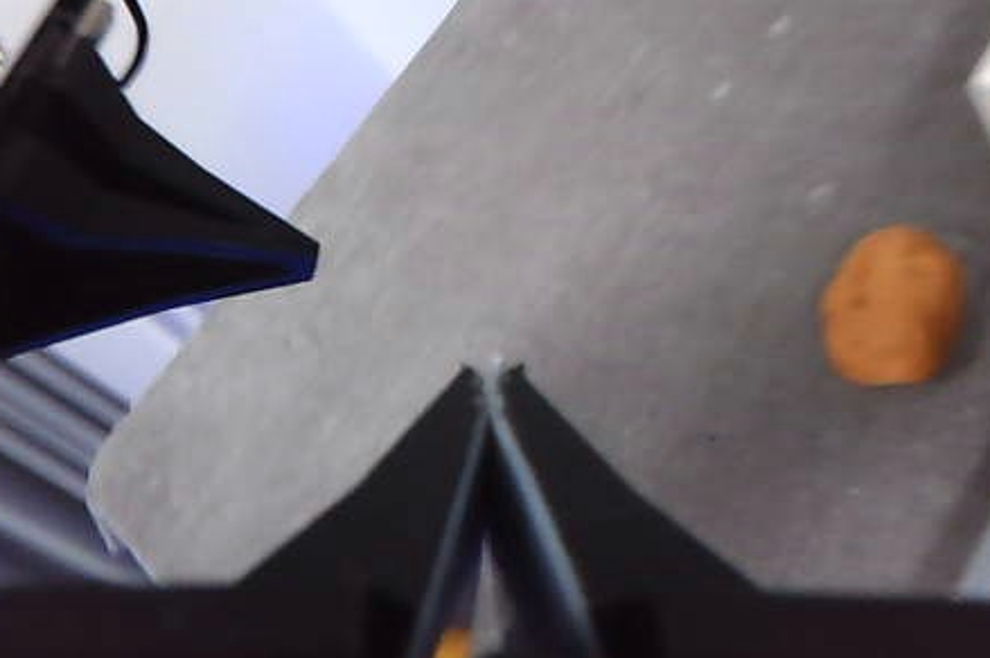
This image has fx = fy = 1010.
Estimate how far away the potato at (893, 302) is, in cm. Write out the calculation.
Real span ≈ 8.5 cm
Opposite edges: (893, 224), (893, 386)
Span in the image = 386 - 224 = 162 px
Distance = focal length * real span / span in the image = 1010 * 8.5 / 162 = 53.0 cm
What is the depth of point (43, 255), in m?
0.26
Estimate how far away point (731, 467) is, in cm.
54.9
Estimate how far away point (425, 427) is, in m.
0.11
